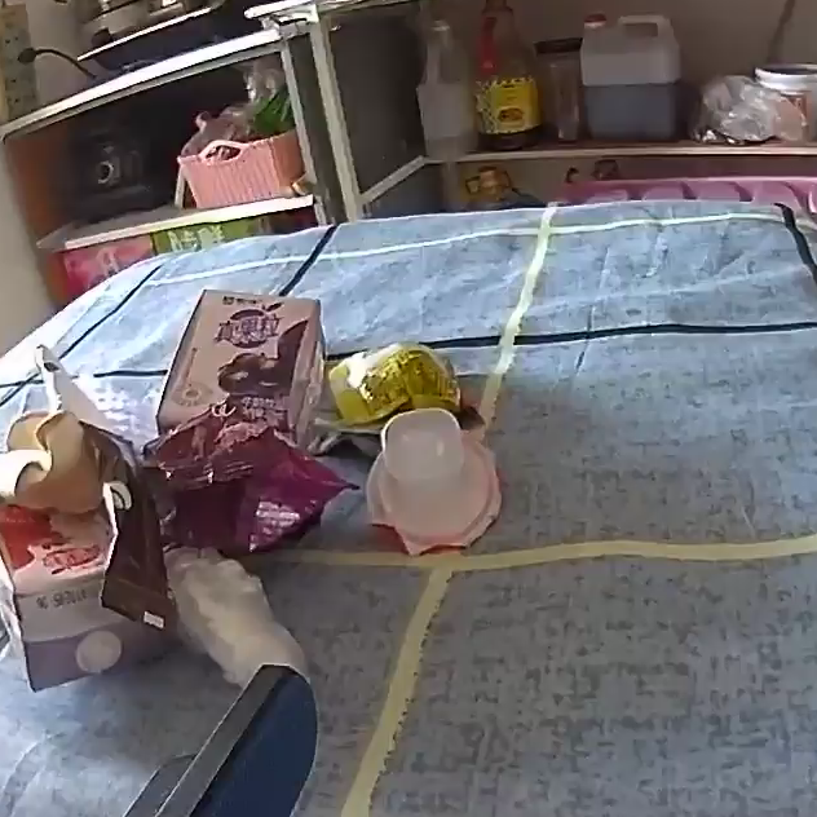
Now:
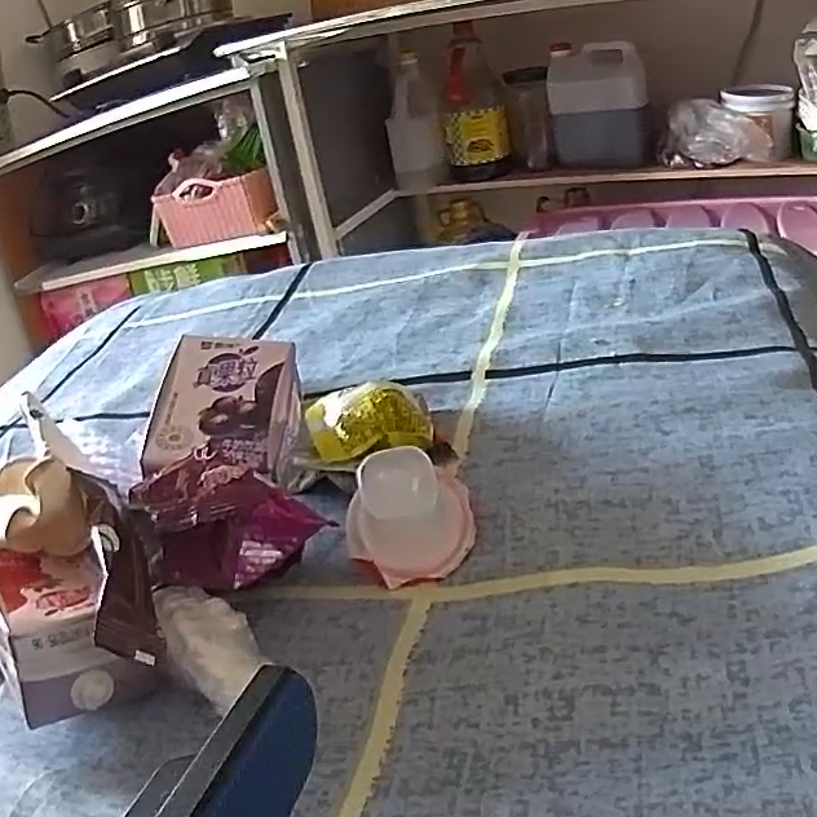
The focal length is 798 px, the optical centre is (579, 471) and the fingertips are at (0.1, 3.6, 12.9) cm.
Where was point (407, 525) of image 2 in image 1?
[431, 489]
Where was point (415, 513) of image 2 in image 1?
[439, 477]
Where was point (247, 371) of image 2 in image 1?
[270, 328]
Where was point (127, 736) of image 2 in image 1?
[132, 700]
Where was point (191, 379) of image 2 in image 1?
[212, 334]
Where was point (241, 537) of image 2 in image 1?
[257, 498]
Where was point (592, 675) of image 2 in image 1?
[617, 652]
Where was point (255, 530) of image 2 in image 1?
[272, 492]
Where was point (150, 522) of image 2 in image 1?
[164, 480]
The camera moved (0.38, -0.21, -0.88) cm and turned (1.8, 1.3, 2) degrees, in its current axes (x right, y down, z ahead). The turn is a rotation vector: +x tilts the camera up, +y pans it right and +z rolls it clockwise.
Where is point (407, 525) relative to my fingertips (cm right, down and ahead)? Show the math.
In image 1: (431, 489)
Lens distortion: small
Corrected for the turn = (431, 489) rotated by (-1.8, -1.3, -2) degrees = (413, 520)
Disparity in x = 413 - 407 = 6 px, too small to triangulate
Estimated depth ≈ 26.9 cm
Right of the camera = (x - centre x) · depth / focal length = (407 - 579) · 26.9 / 798 = -5.8 cm
Down from the camera = (y - centre y) · depth / focal length = (525 - 471) · 26.9 / 798 = 1.8 cm
Offset = (right, down, depth) - fingertips = (-5.8, 1.8, 26.9) - (0.1, 3.6, 12.9) = (-5.9, -1.8, 14.0) cm
Between the fingers? no
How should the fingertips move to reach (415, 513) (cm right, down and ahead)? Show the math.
In image 1: (439, 477)
Lens distortion: small
Corrected for the turn = (439, 477) rotated by (-1.8, -1.3, -2) degrees = (421, 507)
Disparity in x = 421 - 415 = 6 px, too small to triangulate
Estimated depth ≈ 26.9 cm
Right of the camera = (x - centre x) · depth / focal length = (415 - 579) · 26.9 / 798 = -5.5 cm
Down from the camera = (y - centre y) · depth / focal length = (513 - 471) · 26.9 / 798 = 1.4 cm
Offset = (right, down, depth) - fingertips = (-5.5, 1.4, 26.9) - (0.1, 3.6, 12.9) = (-5.6, -2.2, 14.0) cm
Between the fingers? no
